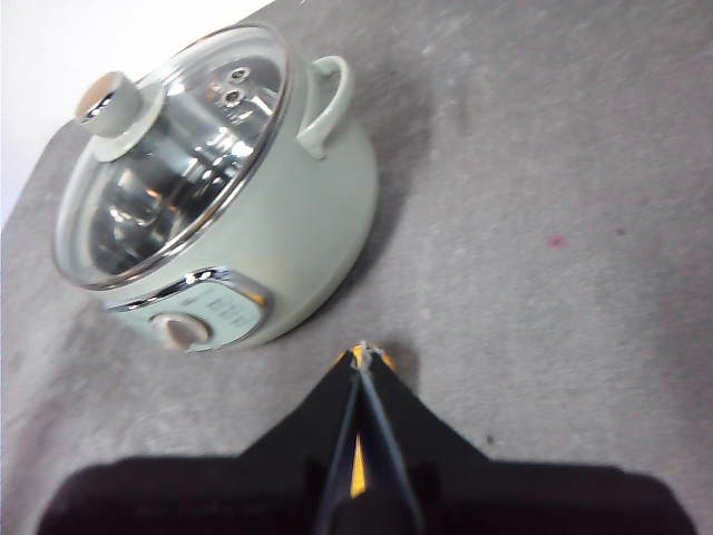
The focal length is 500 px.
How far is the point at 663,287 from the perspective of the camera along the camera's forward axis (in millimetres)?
280

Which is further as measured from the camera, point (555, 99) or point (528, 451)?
point (555, 99)

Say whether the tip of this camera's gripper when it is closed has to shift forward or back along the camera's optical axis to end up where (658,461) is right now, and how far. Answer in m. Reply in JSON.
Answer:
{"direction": "forward", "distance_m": 0.121}

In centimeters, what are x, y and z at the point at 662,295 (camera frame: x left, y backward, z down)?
(-16.4, -27.9, 1.7)

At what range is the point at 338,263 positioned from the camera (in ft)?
1.217

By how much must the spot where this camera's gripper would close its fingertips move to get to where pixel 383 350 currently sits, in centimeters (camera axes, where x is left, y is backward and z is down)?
(-1.2, -23.6, 3.1)

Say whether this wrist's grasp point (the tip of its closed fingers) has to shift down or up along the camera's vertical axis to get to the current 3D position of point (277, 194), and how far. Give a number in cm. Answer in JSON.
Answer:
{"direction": "up", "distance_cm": 7.5}

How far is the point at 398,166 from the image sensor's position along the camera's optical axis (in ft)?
1.451

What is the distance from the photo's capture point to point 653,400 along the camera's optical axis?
0.845 feet

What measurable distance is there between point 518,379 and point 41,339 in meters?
0.607

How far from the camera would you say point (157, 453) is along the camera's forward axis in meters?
0.432

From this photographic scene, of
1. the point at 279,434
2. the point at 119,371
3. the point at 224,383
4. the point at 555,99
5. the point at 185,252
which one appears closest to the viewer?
the point at 279,434

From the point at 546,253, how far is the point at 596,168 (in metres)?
0.068

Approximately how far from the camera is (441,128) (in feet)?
1.429

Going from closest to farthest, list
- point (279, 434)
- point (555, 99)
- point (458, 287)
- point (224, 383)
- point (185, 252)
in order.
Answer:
point (279, 434)
point (185, 252)
point (458, 287)
point (555, 99)
point (224, 383)

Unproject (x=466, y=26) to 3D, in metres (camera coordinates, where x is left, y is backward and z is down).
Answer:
(-0.097, -0.484, -0.230)

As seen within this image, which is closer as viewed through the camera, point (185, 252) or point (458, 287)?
point (185, 252)

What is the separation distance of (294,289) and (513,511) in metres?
0.311

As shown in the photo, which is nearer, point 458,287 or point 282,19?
point 458,287

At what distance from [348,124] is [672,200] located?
0.222 metres

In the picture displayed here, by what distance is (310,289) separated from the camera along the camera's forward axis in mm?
365

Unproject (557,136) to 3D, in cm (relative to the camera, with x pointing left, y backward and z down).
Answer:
(-14.0, -36.7, -9.4)

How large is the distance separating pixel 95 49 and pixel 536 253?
0.822 meters

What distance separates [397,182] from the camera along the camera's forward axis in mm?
434

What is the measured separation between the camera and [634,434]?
0.838 feet

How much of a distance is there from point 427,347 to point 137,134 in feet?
0.898

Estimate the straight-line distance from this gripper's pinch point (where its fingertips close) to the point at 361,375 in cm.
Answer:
1.2
